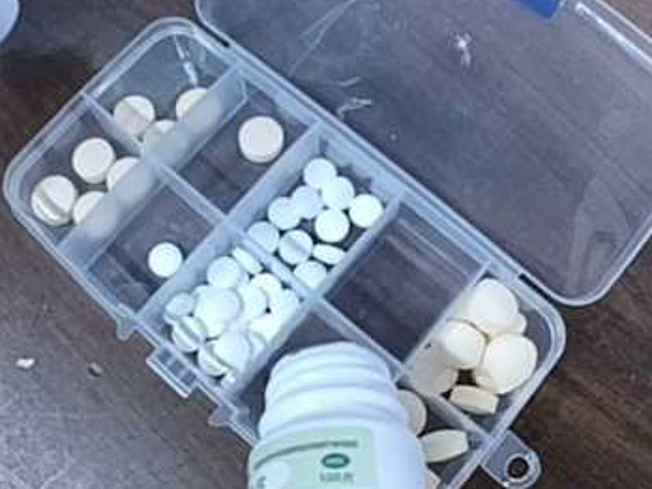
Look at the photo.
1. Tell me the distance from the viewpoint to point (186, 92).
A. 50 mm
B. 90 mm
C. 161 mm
C. 161 mm
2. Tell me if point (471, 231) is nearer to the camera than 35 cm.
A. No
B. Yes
B. Yes
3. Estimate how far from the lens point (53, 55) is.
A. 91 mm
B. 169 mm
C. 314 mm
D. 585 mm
B. 169 mm
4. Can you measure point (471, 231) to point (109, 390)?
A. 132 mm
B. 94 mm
B. 94 mm
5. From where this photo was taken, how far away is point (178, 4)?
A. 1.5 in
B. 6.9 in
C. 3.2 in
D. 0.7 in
B. 6.9 in
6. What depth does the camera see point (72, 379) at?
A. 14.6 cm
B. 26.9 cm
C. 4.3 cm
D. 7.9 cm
A. 14.6 cm
